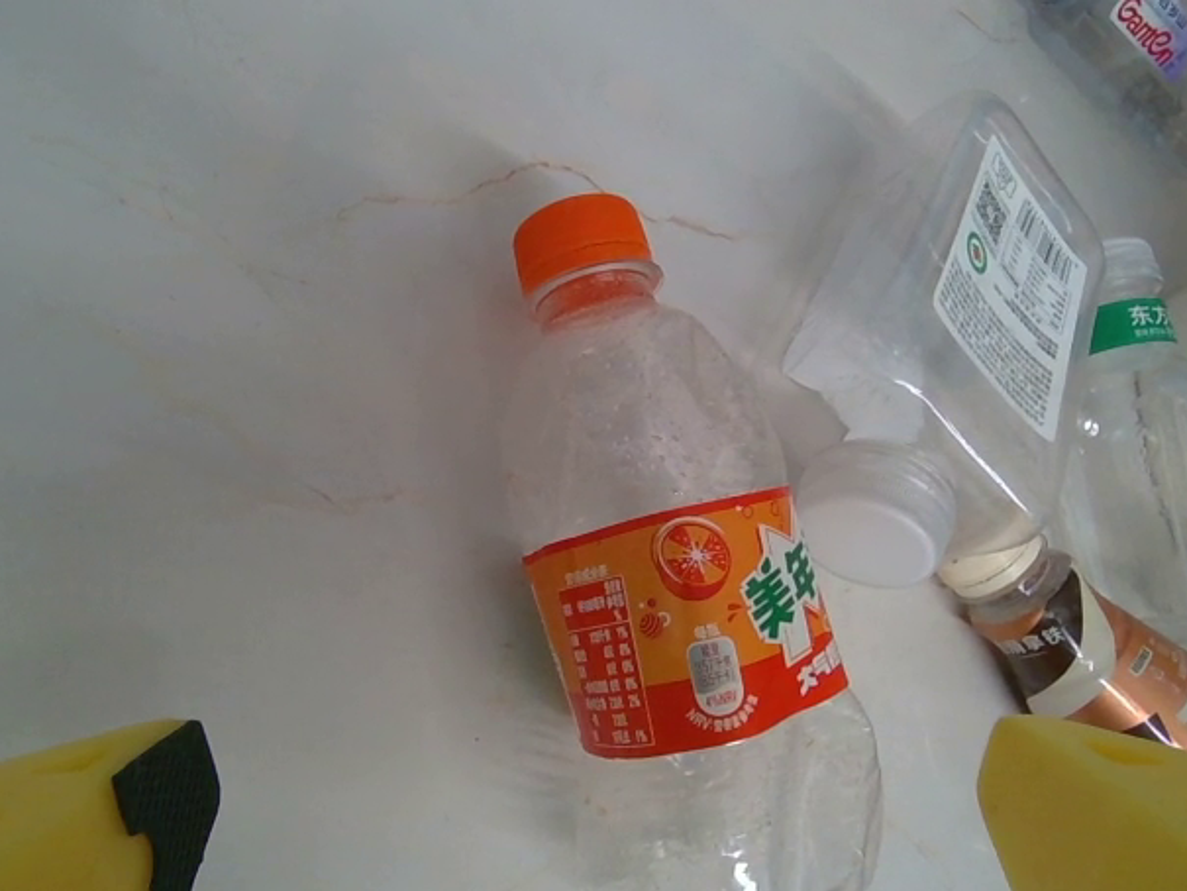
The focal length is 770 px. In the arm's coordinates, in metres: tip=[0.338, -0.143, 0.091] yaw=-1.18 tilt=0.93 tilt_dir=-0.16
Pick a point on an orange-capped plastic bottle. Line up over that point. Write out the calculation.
Orange-capped plastic bottle: at (679, 648)
Where the gripper would land: (384, 741)
Offset right in the image ≈ 0.033 m
Offset up in the image ≈ 0.015 m
Image right, in the arm's axes = (cos(yaw), sin(yaw)) = (cos(-1.18), sin(-1.18)) = (0.381, -0.925)
Image up, in the arm's axes = (-sin(yaw), cos(yaw)) = (0.925, 0.381)
Move = offset right × image right + offset up × image up = 0.033 × (0.381, -0.925) + 0.015 × (0.925, 0.381) = (0.026, -0.025) m
Goal = tip + move = (0.338, -0.143) + (0.026, -0.025) = (0.364, -0.168) m
Distance to move = √(0.026² + (-0.025)²) = 0.036 m
Lined up before moving (within 0.02 m)? 0.036 ≥ 0.02, so no
